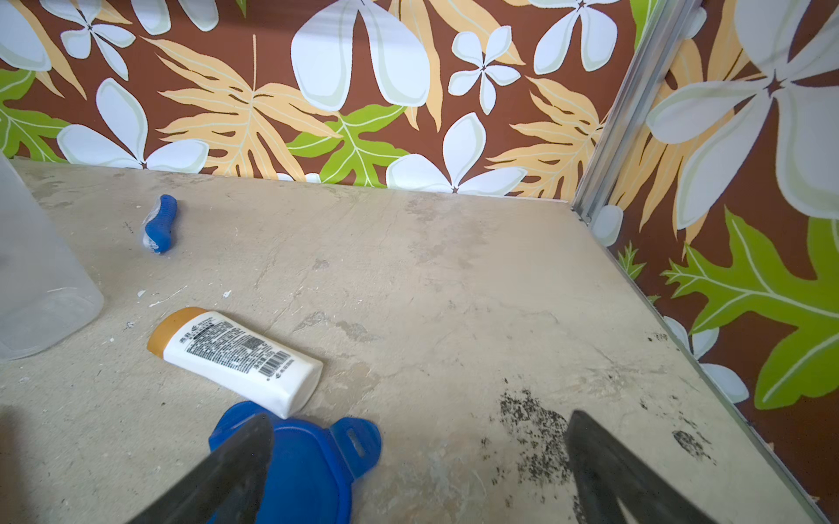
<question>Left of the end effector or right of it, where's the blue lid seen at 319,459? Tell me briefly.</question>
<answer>Looks like left.</answer>
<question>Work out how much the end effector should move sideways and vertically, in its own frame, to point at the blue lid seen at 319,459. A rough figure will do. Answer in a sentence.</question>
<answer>It's 6 centimeters to the left and 8 centimeters down in the gripper's frame.</answer>
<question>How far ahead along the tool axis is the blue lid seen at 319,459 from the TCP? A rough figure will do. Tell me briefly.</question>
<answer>Around 4 centimeters to go.</answer>
